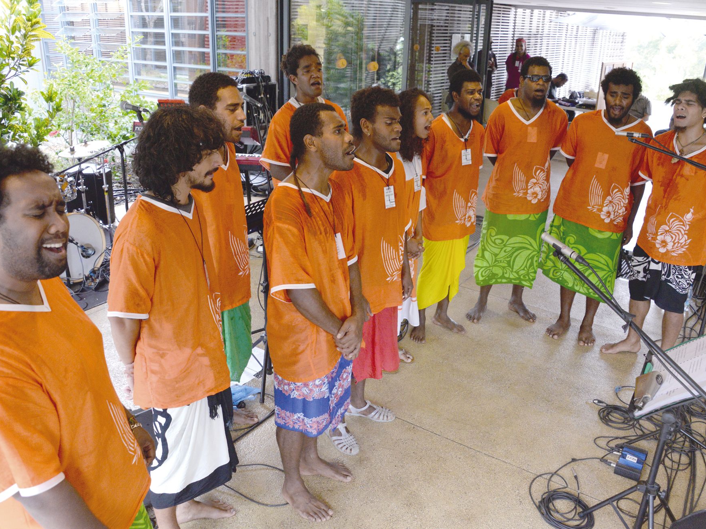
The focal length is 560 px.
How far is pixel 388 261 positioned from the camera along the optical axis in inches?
101

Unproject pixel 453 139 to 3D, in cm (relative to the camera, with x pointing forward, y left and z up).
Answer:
(326, -59, 74)

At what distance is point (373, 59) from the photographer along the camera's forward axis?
663 centimetres

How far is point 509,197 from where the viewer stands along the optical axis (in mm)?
3609

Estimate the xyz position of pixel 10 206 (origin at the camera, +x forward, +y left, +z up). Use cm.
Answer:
(106, 64, 11)

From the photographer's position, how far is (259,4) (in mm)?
6753

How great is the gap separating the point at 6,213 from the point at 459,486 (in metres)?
2.07

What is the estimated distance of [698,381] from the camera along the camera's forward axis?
64.5 inches

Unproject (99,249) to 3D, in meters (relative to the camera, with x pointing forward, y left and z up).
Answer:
(4.32, 1.94, 0.11)

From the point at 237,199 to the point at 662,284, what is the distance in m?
2.50

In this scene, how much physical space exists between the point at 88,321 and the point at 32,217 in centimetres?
31

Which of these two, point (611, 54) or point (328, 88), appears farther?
point (611, 54)

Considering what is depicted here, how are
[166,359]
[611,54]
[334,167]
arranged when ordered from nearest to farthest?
[166,359] < [334,167] < [611,54]

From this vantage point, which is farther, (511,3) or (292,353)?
(511,3)

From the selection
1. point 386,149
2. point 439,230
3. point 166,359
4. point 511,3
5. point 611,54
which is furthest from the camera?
point 611,54

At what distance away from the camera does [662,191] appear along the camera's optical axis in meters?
3.12

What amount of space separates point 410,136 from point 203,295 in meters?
1.57

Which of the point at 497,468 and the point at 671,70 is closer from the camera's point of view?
the point at 497,468

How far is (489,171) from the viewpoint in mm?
8033

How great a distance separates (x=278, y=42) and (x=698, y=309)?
537 cm

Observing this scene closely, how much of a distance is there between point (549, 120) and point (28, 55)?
9.93 ft

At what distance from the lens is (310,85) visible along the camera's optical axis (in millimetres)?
3158

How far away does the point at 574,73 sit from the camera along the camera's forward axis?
15.9m
